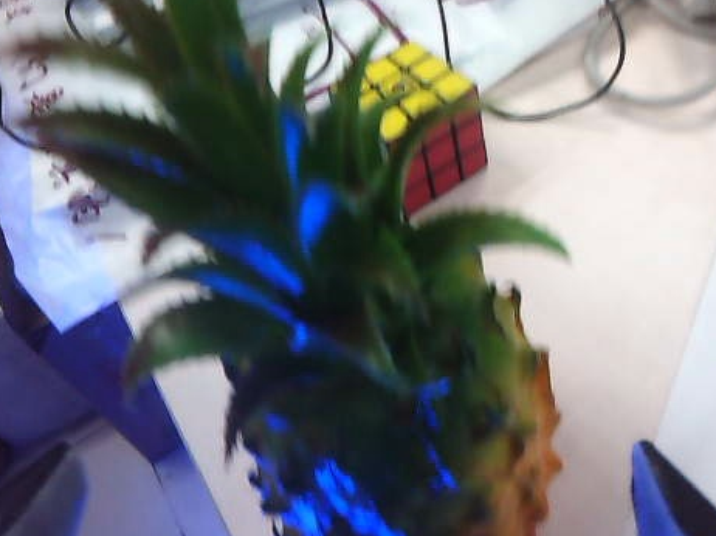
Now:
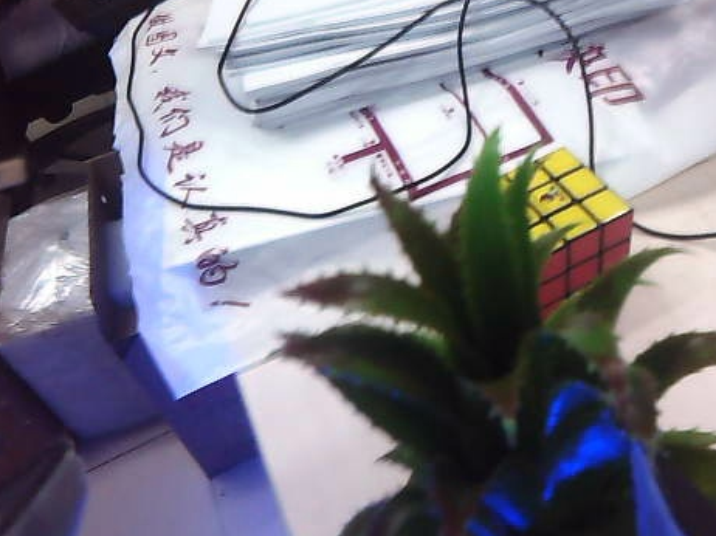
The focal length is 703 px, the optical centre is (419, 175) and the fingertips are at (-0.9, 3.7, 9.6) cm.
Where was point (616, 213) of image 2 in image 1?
[460, 91]
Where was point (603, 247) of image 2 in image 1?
[455, 127]
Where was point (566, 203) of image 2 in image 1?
[415, 90]
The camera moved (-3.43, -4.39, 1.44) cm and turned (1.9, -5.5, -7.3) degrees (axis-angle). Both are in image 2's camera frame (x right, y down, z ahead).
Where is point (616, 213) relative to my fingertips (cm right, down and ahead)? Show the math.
Same point in image 1: (460, 91)
Lens distortion: small
Without the rotation = (460, 91) rotated by (-1.9, 5.5, 7.3) degrees = (537, 124)
Shift in y = 124 − 213 = -89 px
Pixels from centre = 124 − 175 = -51 px
Depth = (focal length × move down − pixels from centre × move ahead) / shift = (703 × (-4.39) − (-51) × 1.44) / (-89) = (-3086.17 − (-73.44)) / (-89) = -3012.73 / (-89) = 33.9 cm
Right of the camera = (x − centre x) × depth / focal length = (616 − 419) × 33.9 / 703 = 9.5 cm
Down from the camera = (y − centre y) × depth / focal length = (213 − 175) × 33.9 / 703 = 1.8 cm
Offset = (right, down, depth) − fingertips = (9.5, 1.8, 33.9) − (-0.9, 3.7, 9.6) = (10.4, -1.9, 24.3) cm
Would closing now pinch that exact spot? no
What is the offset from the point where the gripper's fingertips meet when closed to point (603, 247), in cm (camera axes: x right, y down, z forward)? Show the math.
Same point in image 1: (455, 127)
Lens distortion: small
Without the rotation = (455, 127) rotated by (-1.9, 5.5, 7.3) degrees = (527, 159)
Shift in y = 159 − 247 = -88 px
Pixels from centre = 159 − 175 = -16 px
Depth = (focal length × move down − pixels from centre × move ahead) / shift = (703 × (-4.39) − (-16) × 1.44) / (-88) = (-3086.17 − (-23.04)) / (-88) = -3063.13 / (-88) = 34.8 cm
Right of the camera = (x − centre x) × depth / focal length = (603 − 419) × 34.8 / 703 = 9.1 cm
Down from the camera = (y − centre y) × depth / focal length = (247 − 175) × 34.8 / 703 = 3.6 cm
Offset = (right, down, depth) − fingertips = (9.1, 3.6, 34.8) − (-0.9, 3.7, 9.6) = (10.0, -0.1, 25.2) cm
Would closing now pinch that exact spot? no
